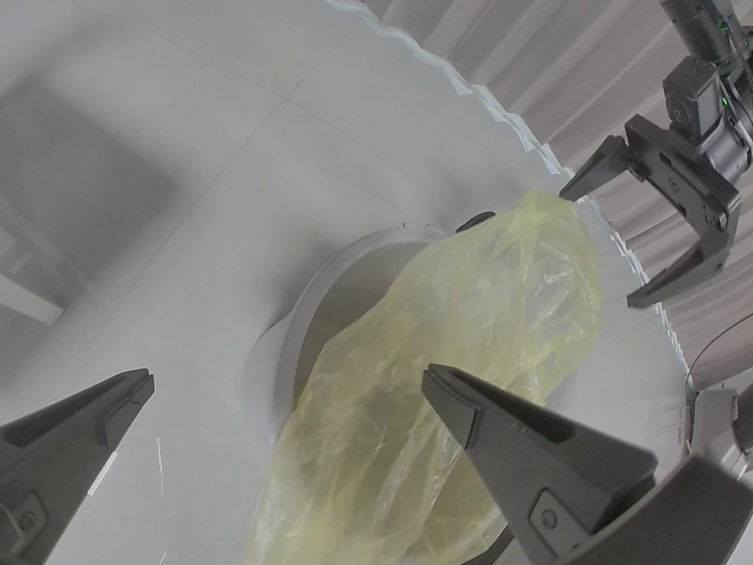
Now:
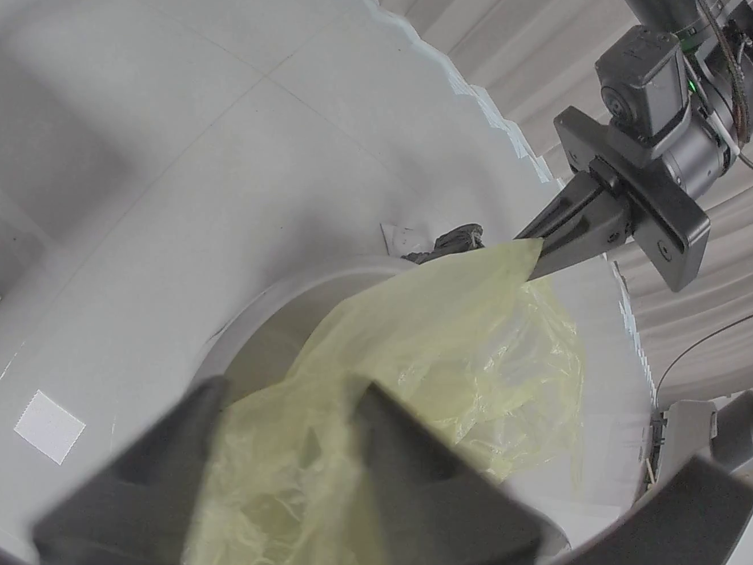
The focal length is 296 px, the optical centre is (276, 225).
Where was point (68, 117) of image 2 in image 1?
[113, 145]
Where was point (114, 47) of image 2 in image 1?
[146, 80]
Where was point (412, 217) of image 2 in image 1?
[432, 214]
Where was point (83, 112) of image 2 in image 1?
[126, 140]
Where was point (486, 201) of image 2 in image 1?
[498, 192]
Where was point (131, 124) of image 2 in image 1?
[172, 149]
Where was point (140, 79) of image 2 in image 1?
[174, 108]
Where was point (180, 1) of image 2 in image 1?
[198, 35]
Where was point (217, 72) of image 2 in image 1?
[242, 98]
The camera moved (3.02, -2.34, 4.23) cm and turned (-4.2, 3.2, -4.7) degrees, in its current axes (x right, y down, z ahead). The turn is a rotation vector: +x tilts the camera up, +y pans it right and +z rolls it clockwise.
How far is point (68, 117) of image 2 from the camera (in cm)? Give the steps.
In image 1: (113, 145)
Lens distortion: too large to triangulate
Estimated depth ~ 36.5 cm
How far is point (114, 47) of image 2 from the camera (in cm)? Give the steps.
In image 1: (146, 80)
Lens distortion: too large to triangulate
Estimated depth ~ 43.4 cm
